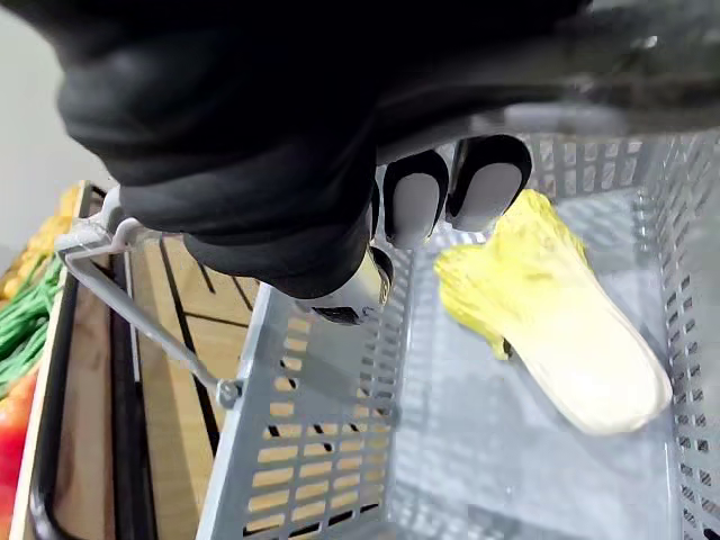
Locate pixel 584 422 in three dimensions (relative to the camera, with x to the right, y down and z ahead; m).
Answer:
(0.158, 0.094, 0.228)

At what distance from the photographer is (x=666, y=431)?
227mm

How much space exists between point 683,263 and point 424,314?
0.198m

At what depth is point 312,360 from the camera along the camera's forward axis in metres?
0.249

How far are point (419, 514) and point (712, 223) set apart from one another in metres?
0.287

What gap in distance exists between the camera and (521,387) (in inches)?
11.35

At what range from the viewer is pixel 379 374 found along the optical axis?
1.014 feet

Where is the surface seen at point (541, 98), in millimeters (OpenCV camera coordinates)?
(37, -36, 66)

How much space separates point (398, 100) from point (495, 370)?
29.0 centimetres

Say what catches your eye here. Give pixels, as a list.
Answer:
- cabbage (552,326)

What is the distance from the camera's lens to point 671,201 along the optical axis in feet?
0.799

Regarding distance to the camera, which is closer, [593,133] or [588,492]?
[593,133]

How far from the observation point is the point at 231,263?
0.262ft

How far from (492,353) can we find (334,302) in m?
0.247

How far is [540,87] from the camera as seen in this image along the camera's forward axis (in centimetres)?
6.3

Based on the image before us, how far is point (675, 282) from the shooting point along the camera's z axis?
9.39 inches

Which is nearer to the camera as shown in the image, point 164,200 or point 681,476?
point 164,200

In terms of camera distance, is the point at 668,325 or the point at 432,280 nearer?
the point at 668,325
